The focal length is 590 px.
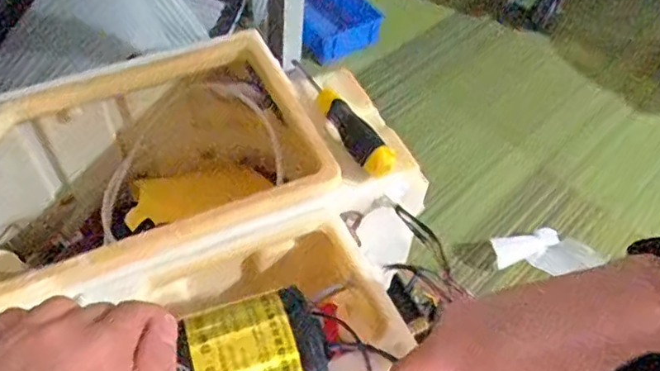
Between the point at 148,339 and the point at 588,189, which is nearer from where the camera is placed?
the point at 148,339

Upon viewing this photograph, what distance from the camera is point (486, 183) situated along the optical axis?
4.555 ft

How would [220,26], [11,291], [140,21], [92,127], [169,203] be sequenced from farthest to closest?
[220,26], [140,21], [169,203], [92,127], [11,291]

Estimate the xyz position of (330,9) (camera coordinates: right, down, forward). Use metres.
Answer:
(0.000, -0.440, 1.492)

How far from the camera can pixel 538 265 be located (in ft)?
3.864

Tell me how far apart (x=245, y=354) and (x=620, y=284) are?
7.70 inches

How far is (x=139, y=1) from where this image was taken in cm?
115.6

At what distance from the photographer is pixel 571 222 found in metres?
1.408

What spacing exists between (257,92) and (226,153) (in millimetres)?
135

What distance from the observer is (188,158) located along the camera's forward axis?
2.355 feet

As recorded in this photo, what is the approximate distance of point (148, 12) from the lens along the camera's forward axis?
117.7 cm

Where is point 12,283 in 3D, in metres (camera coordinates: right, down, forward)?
(-0.221, 0.069, 0.412)

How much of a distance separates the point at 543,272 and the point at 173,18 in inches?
37.88

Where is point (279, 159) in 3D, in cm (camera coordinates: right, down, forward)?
(-4.8, -2.4, 56.8)

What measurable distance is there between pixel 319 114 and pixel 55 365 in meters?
0.330

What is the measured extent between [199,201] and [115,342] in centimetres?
46.0

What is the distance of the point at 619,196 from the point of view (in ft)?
4.302

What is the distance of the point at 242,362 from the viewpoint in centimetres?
32.0

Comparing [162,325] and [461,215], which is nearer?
[162,325]

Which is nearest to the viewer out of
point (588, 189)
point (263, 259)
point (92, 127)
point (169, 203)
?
point (263, 259)

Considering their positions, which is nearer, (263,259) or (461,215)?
(263,259)

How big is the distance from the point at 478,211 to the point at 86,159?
1.027m

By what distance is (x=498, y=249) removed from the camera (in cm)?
117.4
